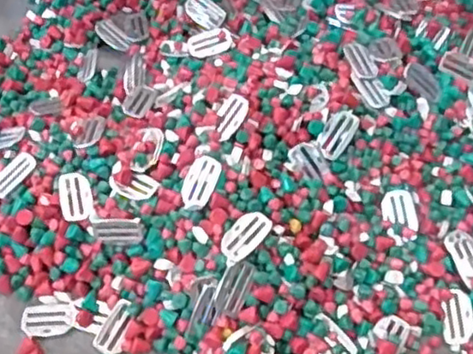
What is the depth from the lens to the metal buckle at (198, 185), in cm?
57.5
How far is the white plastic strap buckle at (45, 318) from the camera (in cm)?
57.6
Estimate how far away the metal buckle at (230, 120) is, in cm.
60.8
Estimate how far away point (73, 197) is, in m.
0.59
